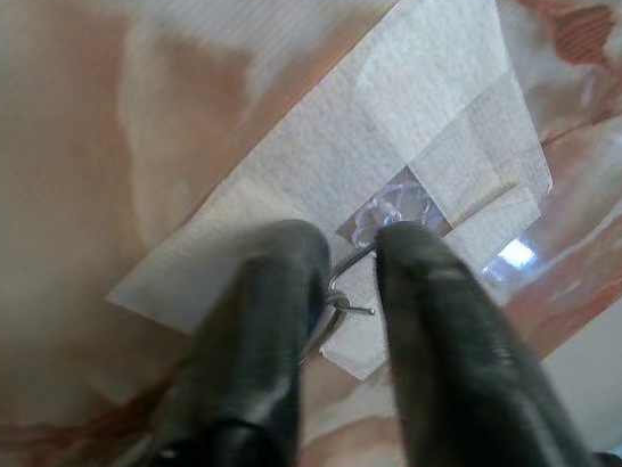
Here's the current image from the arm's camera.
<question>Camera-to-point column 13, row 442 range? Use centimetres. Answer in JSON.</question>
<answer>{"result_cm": 11.1}</answer>
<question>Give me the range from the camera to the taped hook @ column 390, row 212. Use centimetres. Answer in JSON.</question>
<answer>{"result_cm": 12.2}</answer>
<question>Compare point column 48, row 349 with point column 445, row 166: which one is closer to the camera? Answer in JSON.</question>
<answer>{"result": "point column 48, row 349"}</answer>
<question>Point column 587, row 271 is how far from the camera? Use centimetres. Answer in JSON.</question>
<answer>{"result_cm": 21.1}</answer>
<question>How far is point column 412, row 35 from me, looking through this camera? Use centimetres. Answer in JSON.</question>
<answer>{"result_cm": 9.4}</answer>
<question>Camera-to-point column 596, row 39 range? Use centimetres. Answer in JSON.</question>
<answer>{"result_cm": 12.1}</answer>
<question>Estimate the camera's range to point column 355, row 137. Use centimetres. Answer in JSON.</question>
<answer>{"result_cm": 10.3}</answer>
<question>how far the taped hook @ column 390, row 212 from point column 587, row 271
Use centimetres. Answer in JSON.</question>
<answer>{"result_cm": 14.0}</answer>
